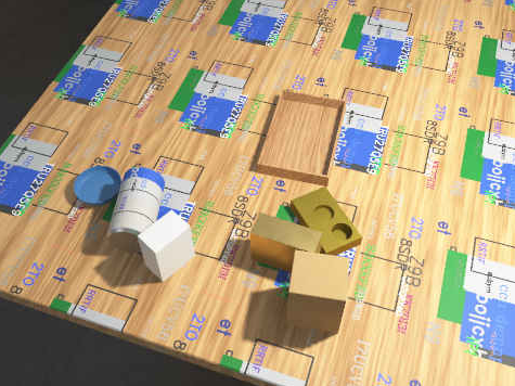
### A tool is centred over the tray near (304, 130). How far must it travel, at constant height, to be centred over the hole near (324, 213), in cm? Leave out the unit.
17.0

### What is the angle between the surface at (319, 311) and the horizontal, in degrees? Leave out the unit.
90

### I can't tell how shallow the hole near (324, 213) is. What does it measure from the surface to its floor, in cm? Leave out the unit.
0.8

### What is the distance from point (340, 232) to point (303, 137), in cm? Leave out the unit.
20.3

